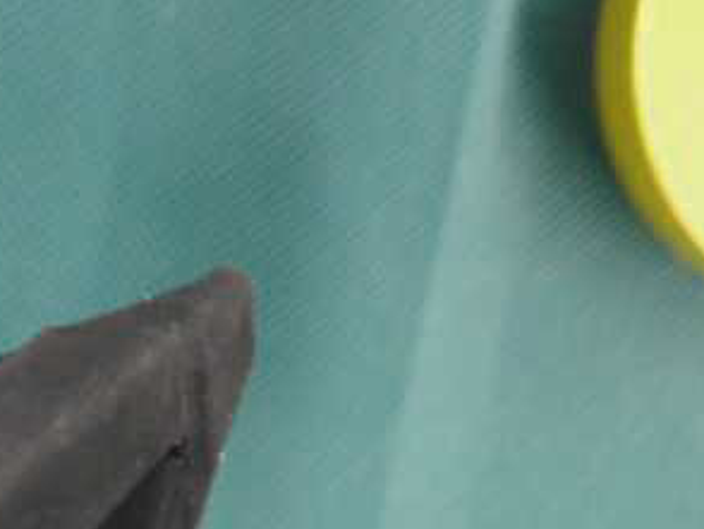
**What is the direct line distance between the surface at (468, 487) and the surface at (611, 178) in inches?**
2.0

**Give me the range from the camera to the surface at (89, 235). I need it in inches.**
8.3

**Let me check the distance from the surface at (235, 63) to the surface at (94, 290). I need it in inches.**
1.4

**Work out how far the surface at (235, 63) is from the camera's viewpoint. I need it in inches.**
8.3

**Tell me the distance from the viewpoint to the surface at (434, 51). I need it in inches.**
8.5

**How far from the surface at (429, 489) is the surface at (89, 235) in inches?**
2.4

